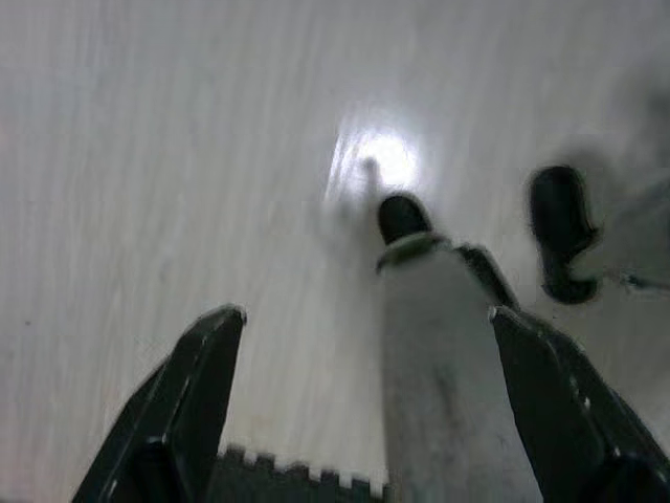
Could you estimate how far the surface at column 318, row 235 is from the camera? Answer in centimetres. Number only.
64.3
Looking at this photo, is the surface at column 482, row 147 farther from the camera than the surface at column 213, row 425? Return a boolean.
true
Which object, the surface at column 72, row 376 or the surface at column 154, row 478, has more distance to the camera?
surface at column 72, row 376
